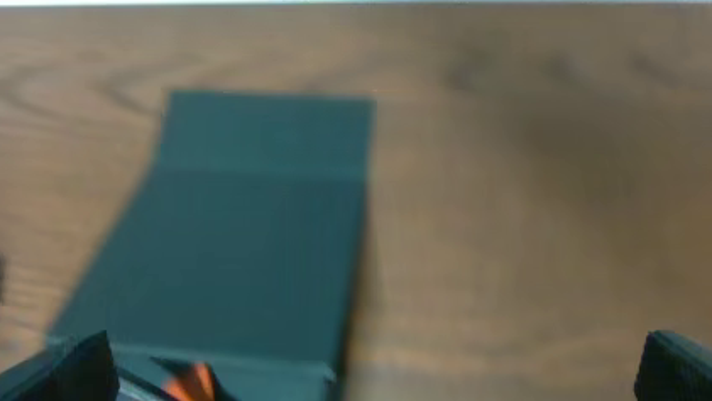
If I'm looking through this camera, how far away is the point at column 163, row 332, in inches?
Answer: 14.6
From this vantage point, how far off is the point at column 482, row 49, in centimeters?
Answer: 49.4
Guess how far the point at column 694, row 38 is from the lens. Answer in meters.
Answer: 0.475
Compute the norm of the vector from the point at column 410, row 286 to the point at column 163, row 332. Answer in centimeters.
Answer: 18.5
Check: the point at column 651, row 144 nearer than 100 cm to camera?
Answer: Yep
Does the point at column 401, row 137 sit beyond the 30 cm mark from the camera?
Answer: Yep
